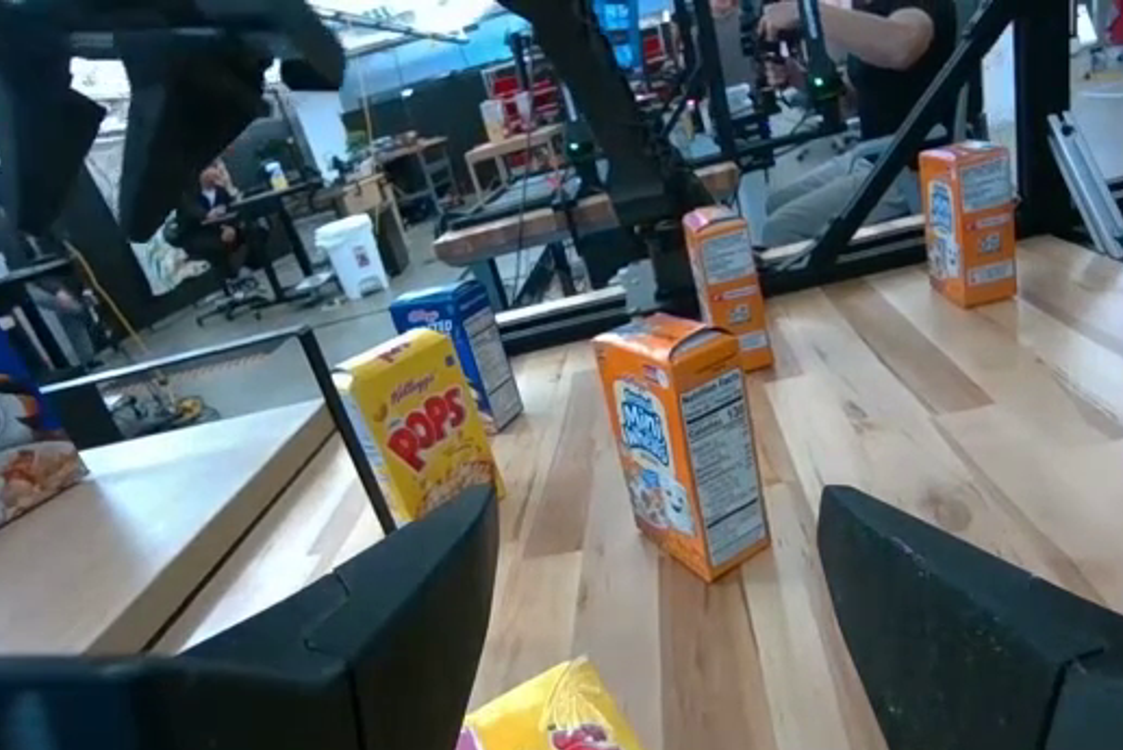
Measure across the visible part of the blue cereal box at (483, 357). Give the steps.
Physical span: about 11.9 cm
Edge pixels: (423, 290), (518, 395)
Span in pixels = sqrt((518 - 423)^2 + (395 - 290)^2) = 142 px
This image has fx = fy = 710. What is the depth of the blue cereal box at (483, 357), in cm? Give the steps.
Depth = focal length * physical span / span in pixels = 710 * 11.9 / 142 = 59.5 cm
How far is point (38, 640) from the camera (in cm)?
18.5
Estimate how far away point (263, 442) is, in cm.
28.1
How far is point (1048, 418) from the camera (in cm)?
41.4
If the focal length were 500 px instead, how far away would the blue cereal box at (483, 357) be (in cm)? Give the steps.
Depth = focal length * physical span / span in pixels = 500 * 11.9 / 142 = 41.9 cm
